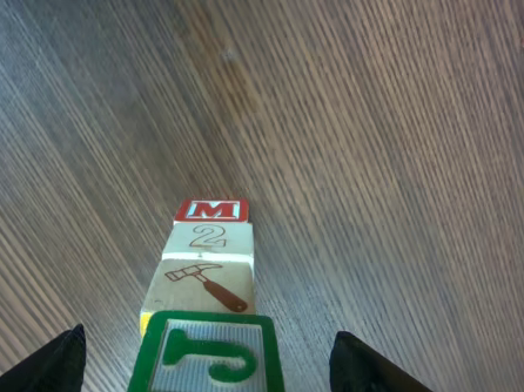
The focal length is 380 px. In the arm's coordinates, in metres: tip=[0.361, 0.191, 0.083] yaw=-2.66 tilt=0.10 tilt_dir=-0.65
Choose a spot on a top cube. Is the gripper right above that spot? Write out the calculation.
Top cube: pixel (200, 210)
Going straight down, the gripper lands at: (217, 218)
Gap right in the image ≈ -0.007 m
Gap up in the image ≈ 0.009 m
Image right, in the arm's axes = (cos(yaw), sin(yaw)) = (cos(-2.66), sin(-2.66)) = (-0.886, -0.463)
Image up, in the arm's axes = (-sin(yaw), cos(yaw)) = (0.463, -0.886)
Move = gap right × image right + gap up × image up = -0.007 × (-0.886, -0.463) + 0.009 × (0.463, -0.886) = (0.010, -0.005) m
Goal = tip + move = (0.361, 0.191) + (0.010, -0.005) = (0.371, 0.186) m
Distance to move = √(0.010² + (-0.005)²) = 0.011 m
Lined up (within 0.02 m)? 0.011 < 0.02, so yes
